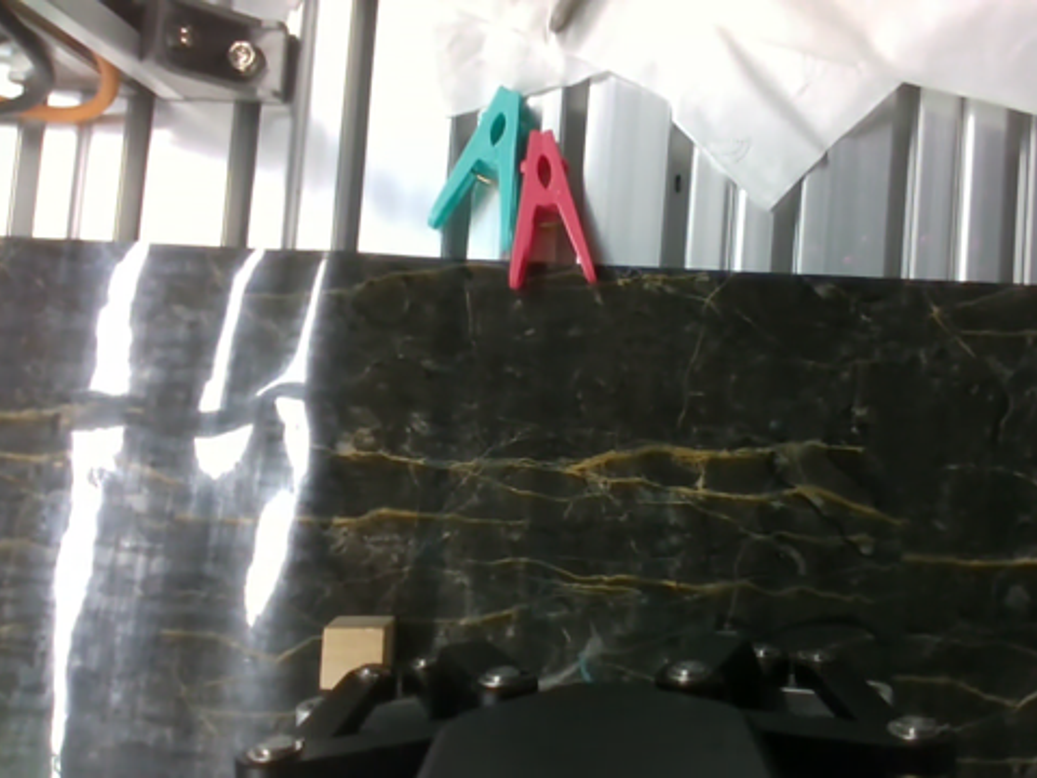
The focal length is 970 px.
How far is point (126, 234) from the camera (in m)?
0.356
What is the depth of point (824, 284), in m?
0.347
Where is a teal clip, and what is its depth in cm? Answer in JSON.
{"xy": [489, 161], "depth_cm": 34.1}
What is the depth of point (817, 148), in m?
0.349
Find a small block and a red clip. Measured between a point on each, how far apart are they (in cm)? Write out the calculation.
Small block: pixel (359, 636), depth ≈ 33.0 cm
Red clip: pixel (547, 197), depth ≈ 33.8 cm
Difference in the image plane ≈ 16.2 cm
Depth difference = 33.8 - 33.0 = 0.8 cm
Total distance = sqrt(difference in the image plane^2 + depth difference^2) = sqrt(16.2^2 + 0.8^2) = 16.2 cm
